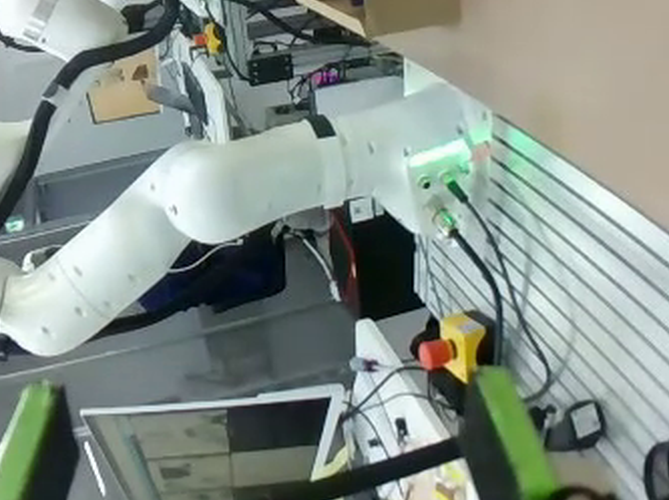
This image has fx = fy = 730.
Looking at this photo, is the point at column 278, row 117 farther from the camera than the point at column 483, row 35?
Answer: Yes
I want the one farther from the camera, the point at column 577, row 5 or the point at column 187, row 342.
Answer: The point at column 187, row 342
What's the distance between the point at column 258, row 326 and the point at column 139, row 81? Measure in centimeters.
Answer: 168 cm
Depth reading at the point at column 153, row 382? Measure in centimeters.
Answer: 399 cm
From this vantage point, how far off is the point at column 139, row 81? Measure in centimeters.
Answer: 335 cm
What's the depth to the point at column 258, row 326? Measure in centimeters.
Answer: 432 cm
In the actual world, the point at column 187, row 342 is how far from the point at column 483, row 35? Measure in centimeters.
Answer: 386 cm
